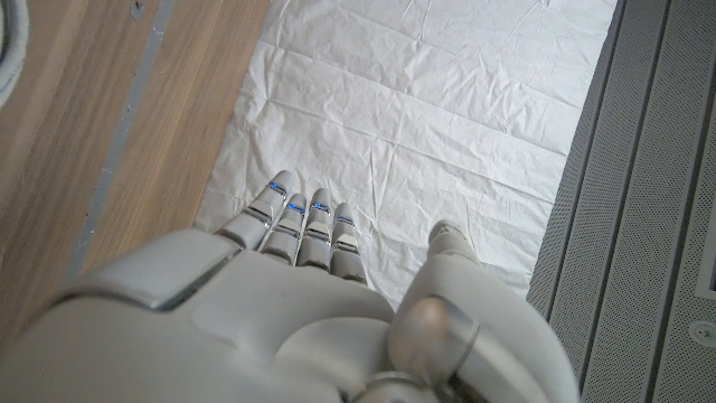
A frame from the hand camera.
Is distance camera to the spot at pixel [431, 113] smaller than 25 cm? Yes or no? No.
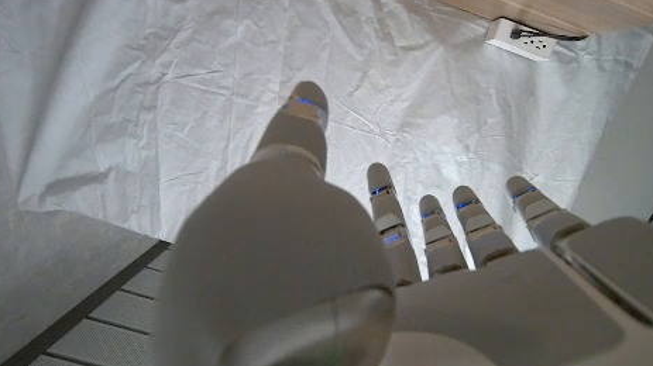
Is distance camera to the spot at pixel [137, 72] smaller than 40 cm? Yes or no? No.
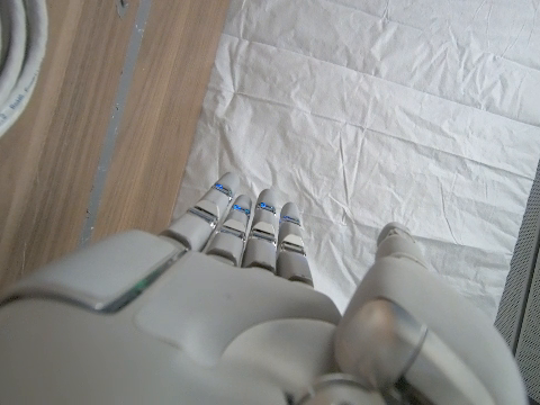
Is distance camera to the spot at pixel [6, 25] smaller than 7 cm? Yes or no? No.
